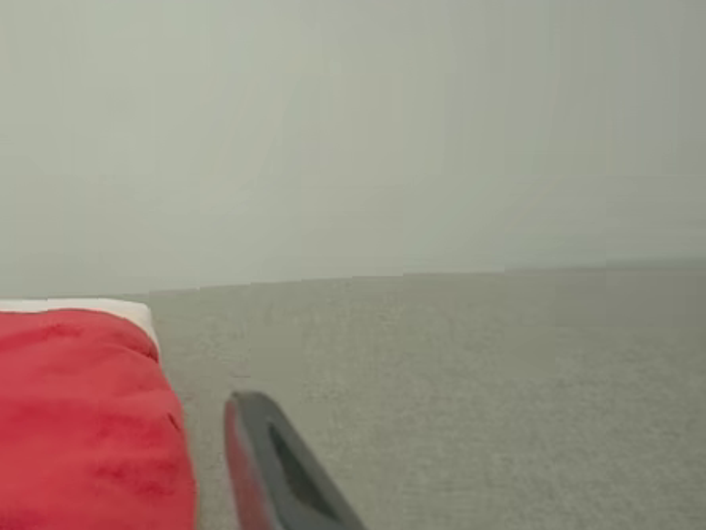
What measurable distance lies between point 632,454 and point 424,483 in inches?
3.00

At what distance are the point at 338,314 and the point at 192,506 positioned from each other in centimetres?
19.8

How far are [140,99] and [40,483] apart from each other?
1.433 feet

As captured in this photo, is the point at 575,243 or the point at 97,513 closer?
the point at 97,513

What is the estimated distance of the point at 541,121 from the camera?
2.060 feet

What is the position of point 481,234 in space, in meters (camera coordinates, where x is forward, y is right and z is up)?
(0.650, 0.090, 0.021)

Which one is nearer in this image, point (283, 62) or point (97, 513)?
point (97, 513)

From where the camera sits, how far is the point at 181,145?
1.997ft

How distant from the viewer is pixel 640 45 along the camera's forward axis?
0.617 metres

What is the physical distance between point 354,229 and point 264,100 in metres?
0.120

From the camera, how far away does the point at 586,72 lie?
0.619 m

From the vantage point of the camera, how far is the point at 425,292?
0.460 m

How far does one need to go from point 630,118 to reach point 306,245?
22.9 cm

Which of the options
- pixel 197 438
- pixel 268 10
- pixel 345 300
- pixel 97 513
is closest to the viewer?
pixel 97 513

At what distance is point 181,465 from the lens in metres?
0.249

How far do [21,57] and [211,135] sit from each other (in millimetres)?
157

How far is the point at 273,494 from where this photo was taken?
91mm

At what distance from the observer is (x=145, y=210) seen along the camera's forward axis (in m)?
0.622

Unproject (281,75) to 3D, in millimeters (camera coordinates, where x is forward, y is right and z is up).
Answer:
(600, -54, 136)

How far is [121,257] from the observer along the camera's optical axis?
635 millimetres

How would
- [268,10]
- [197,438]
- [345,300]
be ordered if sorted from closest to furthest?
[197,438], [345,300], [268,10]

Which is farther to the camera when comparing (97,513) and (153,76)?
(153,76)

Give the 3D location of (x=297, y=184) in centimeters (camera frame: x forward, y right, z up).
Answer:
(62.6, -4.4, 6.1)
